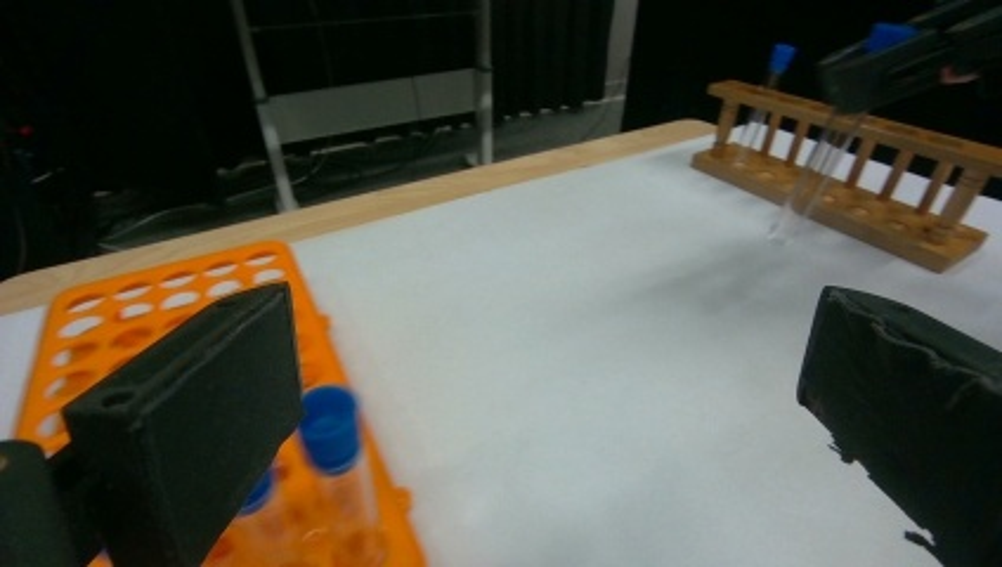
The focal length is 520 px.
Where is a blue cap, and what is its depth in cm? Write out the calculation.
Position in the image: (329, 428)
Endpoints: (324, 386), (334, 473)
Apparent size = sqrt((334 - 324)^2 + (473 - 386)^2) = 88 px
True size ≈ 2.2 cm
Depth = focal length * true size / apparent size = 520 * 2.2 / 88 = 13.0 cm
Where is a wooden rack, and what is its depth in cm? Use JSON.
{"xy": [922, 235], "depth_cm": 40.3}
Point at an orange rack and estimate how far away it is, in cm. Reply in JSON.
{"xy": [119, 313], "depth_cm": 26.8}
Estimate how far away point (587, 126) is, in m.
2.514
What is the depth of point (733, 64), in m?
1.245
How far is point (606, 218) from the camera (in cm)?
45.0
